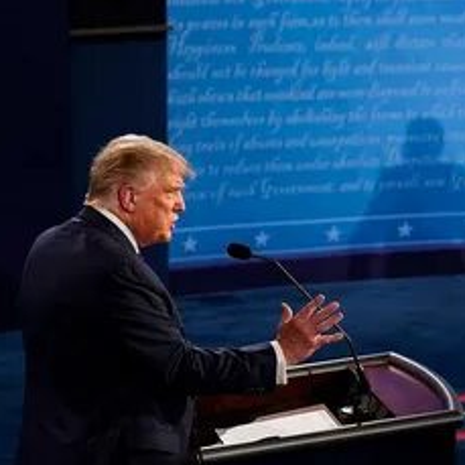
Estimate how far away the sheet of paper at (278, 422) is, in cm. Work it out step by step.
Endpoints: (217, 435), (334, 415)
True size ≈ 26.1 cm
Size in the image = √((334 - 217)² + (435 - 415)²) = 119 px
Focal length ≈ 1660 px
Depth = focal length × true size / size in the image = 1660 × 26.1 / 119 = 364.1 cm
